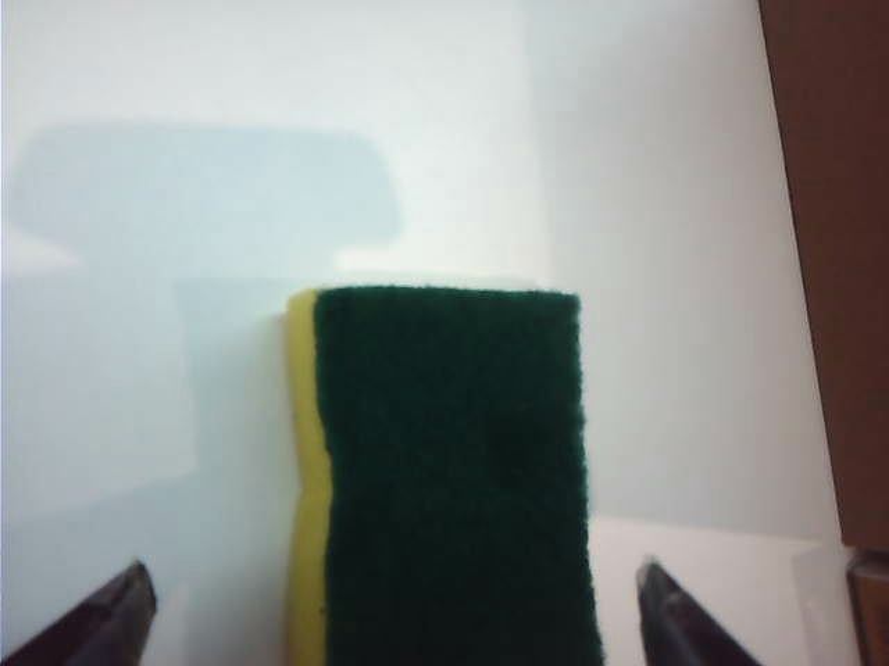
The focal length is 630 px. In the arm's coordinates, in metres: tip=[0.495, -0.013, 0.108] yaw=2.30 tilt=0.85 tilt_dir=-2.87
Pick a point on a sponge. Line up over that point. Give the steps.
Sponge: pixel (439, 534)
Going straight down, the gripper lands at: (325, 558)
Gap right in the image ≈ 0.027 m
Gap up in the image ≈ 0.004 m
Image right, in the arm's axes = (cos(yaw), sin(yaw)) = (cos(2.30), sin(2.30)) = (-0.666, 0.746)
Image up, in the arm's axes = (-sin(yaw), cos(yaw)) = (-0.746, -0.666)
Move = gap right · image right + gap up · image up = 0.027 · (-0.666, 0.746) + 0.004 · (-0.746, -0.666) = (-0.021, 0.017) m
New position = tip + move = (0.495, -0.013) + (-0.021, 0.017) = (0.474, 0.004) m
Distance to move = √((-0.021)² + 0.017²) = 0.027 m
Lined up before the move (within 0.02 m)? 0.027 ≥ 0.02, so no
